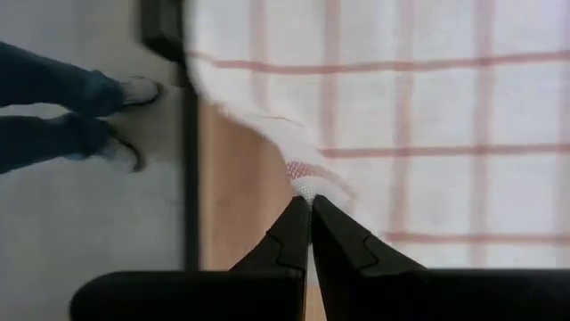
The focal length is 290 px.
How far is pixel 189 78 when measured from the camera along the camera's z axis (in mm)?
244

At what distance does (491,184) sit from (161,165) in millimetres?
1001

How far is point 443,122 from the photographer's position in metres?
0.21

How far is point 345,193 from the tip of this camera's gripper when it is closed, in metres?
0.12

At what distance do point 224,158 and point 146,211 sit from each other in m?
0.91

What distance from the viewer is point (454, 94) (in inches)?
8.38

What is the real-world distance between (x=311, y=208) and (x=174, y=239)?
40.54 inches

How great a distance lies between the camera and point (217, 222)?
24.4 cm

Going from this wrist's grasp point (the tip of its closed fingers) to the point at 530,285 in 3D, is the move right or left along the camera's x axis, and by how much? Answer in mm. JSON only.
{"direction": "right", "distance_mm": 19}

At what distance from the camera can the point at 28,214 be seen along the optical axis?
1.09 m

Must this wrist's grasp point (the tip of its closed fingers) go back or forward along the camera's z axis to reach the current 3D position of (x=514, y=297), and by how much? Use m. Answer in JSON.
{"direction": "back", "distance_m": 0.075}

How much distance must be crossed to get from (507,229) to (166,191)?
99.6 cm

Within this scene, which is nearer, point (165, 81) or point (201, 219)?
point (201, 219)

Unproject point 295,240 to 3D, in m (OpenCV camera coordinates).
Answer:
(0.003, 0.019, 0.069)

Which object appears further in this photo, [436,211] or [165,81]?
[165,81]

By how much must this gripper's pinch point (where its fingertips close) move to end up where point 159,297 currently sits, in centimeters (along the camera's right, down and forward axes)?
(-2.5, -0.2, -7.5)

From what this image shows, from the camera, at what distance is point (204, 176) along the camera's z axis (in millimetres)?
245

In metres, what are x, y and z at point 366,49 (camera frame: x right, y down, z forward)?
(0.064, -0.085, 0.218)

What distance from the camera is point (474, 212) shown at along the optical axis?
214mm

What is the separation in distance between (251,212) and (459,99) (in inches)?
7.18

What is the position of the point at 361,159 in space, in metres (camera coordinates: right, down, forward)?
(0.061, -0.002, 0.222)

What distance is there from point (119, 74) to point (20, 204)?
63.9 cm

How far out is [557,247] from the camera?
20.6 cm

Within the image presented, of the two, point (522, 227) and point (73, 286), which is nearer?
point (522, 227)

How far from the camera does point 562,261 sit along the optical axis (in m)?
0.20
